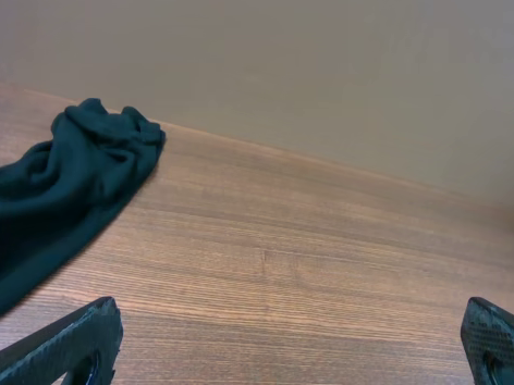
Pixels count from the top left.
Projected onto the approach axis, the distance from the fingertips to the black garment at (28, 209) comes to 169 millimetres.
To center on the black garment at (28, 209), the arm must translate left.
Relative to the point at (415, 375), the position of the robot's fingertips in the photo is higher.
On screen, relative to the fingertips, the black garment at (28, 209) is higher.
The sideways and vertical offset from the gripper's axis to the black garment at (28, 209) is 208 millimetres to the left and 62 millimetres down.
